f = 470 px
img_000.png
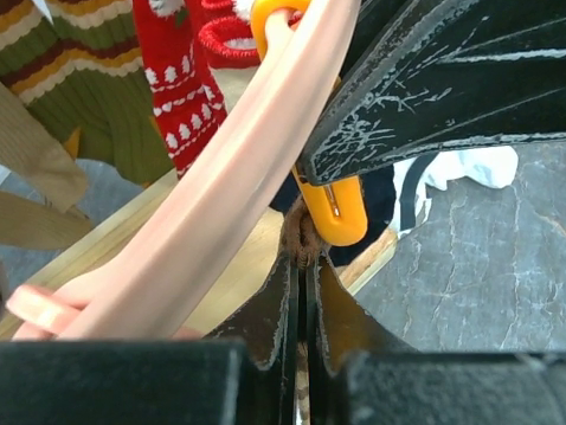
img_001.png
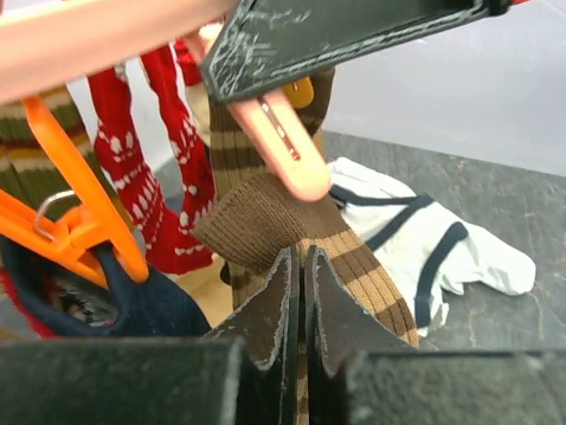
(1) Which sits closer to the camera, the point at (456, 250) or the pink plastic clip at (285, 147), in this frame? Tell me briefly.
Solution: Closer: the pink plastic clip at (285, 147)
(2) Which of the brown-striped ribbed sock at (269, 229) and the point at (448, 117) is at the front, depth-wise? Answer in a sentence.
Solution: It's the brown-striped ribbed sock at (269, 229).
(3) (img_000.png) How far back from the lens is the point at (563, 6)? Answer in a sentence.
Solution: I'd estimate 8.5 centimetres.
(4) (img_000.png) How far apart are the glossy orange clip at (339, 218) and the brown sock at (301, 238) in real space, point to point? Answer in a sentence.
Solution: The distance is about 1.9 centimetres.
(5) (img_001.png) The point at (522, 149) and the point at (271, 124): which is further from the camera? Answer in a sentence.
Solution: The point at (522, 149) is farther.
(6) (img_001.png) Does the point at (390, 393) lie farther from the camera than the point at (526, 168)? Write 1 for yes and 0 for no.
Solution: 0
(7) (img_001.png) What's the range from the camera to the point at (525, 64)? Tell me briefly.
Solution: 63.6 centimetres.
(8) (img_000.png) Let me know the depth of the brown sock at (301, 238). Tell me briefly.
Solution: Around 13.5 centimetres.
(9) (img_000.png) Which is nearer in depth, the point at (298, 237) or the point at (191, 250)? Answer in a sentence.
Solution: I'd say the point at (191, 250).
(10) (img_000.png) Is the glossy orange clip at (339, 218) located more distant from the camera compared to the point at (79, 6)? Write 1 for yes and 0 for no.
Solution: 0
